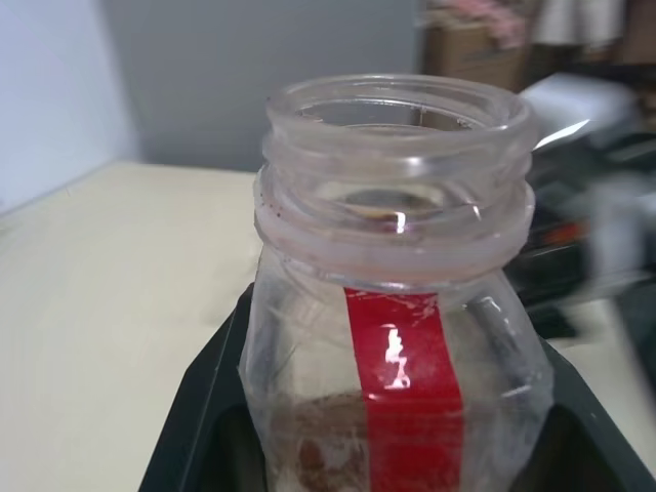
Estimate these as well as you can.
- how much further is point 442,38 than point 191,382 from the cam
(Unit: centimeters)
= 86
- Let me know how far beyond point 254,448 point 443,23 sits along the viewing direction. (Unit: centimeters)
= 86
- What is the depth value of point 470,283, in centimeters?
= 7
- Can you tell if point 217,414 is closer to the camera than point 640,277?
= yes
- If you stretched a string from point 443,23 straight to point 470,283, how long would it be, in centimeters?
= 103
